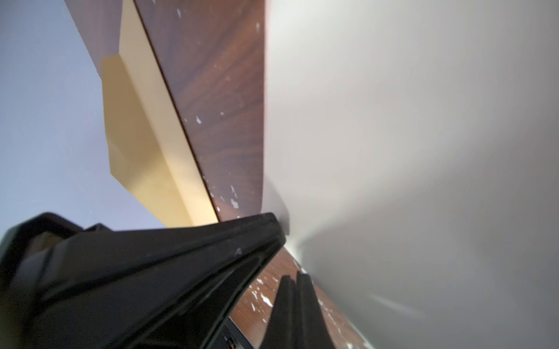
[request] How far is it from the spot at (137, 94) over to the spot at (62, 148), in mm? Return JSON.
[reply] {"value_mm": 442}
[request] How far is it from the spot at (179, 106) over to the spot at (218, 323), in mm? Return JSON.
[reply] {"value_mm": 138}
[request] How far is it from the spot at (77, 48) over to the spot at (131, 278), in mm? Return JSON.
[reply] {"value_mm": 679}
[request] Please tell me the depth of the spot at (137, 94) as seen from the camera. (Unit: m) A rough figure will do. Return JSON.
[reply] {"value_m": 0.21}
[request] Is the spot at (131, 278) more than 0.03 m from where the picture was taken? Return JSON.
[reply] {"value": true}
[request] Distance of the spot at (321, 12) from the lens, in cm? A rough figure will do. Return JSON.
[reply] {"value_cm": 5}
